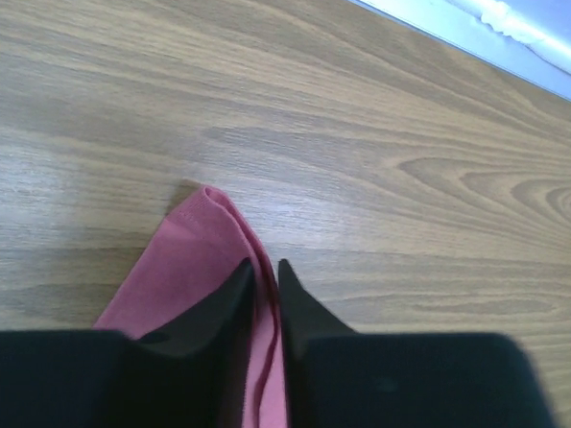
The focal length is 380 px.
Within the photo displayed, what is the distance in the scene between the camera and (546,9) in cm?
19.6

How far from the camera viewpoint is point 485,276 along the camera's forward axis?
22.2cm

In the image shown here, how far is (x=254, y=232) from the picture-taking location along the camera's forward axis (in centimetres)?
15.6

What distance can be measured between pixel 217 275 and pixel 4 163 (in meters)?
0.080

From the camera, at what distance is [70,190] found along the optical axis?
12.6 centimetres

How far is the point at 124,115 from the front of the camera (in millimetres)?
131

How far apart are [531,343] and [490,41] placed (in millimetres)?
193

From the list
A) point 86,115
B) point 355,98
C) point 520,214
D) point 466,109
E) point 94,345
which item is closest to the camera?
point 94,345

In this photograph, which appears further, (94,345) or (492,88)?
(492,88)

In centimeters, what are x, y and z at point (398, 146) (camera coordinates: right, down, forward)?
(5.5, -3.3, 18.4)

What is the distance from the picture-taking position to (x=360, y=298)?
0.604 ft

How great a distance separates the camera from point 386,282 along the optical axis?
0.190 meters

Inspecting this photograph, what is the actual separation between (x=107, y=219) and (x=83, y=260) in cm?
1.7

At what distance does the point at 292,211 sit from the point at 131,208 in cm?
6.5

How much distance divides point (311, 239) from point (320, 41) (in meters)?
0.085

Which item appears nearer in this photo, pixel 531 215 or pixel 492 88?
pixel 492 88

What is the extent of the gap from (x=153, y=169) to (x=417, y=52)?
0.446 ft

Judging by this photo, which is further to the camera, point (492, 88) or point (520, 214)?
point (520, 214)

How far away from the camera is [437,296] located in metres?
0.206

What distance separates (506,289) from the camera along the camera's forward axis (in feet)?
0.761

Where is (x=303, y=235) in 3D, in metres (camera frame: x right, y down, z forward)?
(0.008, 0.010, 0.167)

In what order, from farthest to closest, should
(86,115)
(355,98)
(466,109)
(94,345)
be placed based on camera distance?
(466,109) > (355,98) > (86,115) > (94,345)

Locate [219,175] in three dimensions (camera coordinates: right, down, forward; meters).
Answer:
(-0.026, -0.015, 0.148)
